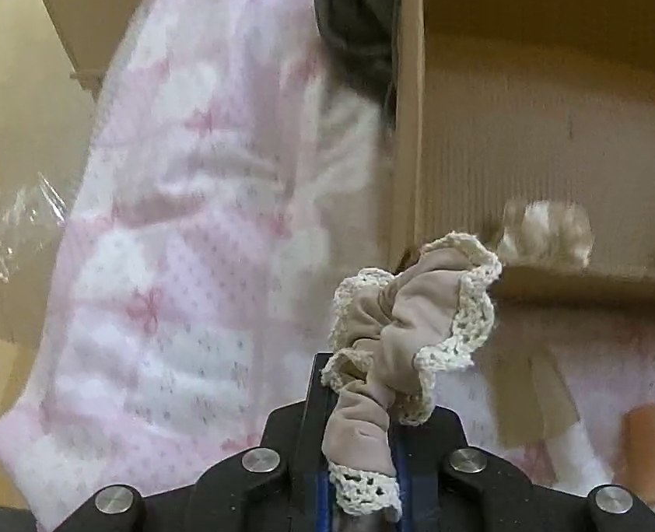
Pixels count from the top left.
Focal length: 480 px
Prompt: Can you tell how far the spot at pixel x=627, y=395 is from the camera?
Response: roughly 203 millimeters

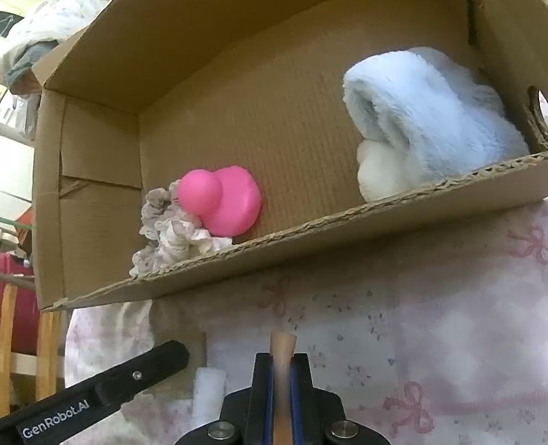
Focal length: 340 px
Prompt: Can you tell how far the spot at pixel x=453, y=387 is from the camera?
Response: roughly 109 millimeters

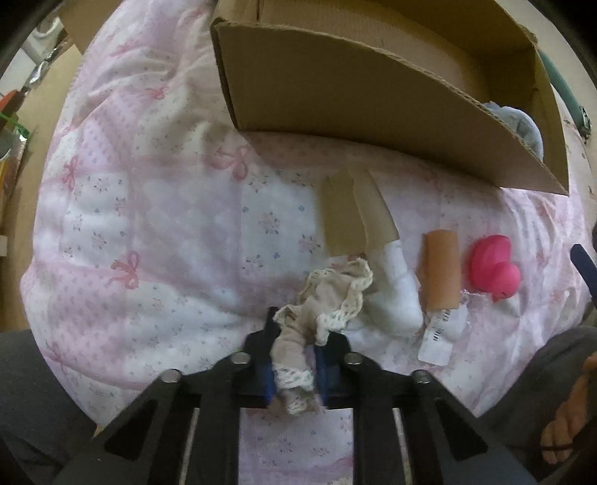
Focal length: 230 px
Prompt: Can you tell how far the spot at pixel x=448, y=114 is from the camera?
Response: roughly 65 millimeters

